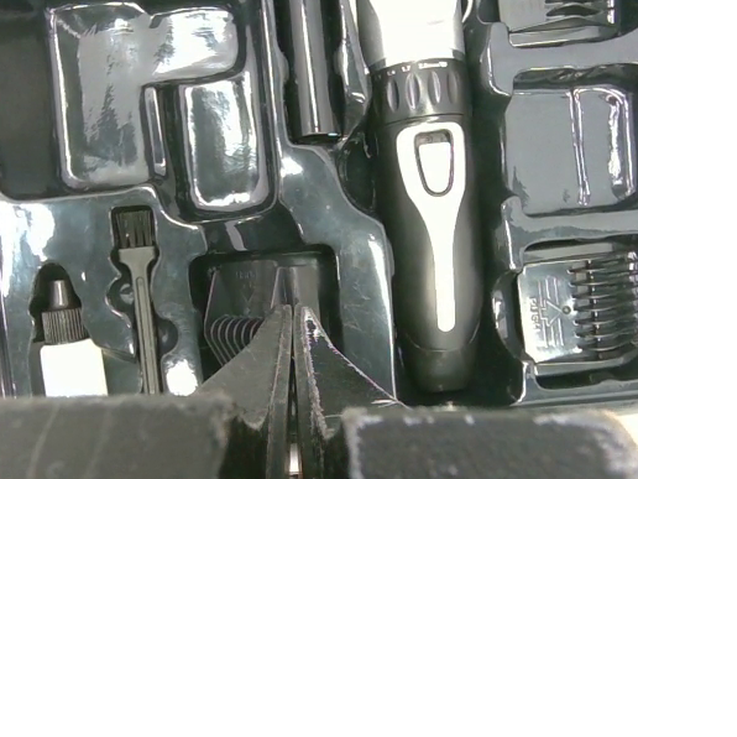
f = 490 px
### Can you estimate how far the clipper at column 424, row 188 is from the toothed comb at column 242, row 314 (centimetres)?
7.9

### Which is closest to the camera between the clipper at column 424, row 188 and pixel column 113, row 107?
clipper at column 424, row 188

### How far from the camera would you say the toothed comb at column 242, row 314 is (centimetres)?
17.6

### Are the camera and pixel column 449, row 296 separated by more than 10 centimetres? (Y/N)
Y.

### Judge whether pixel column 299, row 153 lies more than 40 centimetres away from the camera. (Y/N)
N.

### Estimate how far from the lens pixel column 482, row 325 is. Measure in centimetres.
18.7

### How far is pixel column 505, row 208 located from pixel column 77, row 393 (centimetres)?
16.8

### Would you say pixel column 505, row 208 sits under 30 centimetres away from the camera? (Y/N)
Y.

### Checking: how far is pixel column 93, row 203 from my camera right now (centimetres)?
16.8

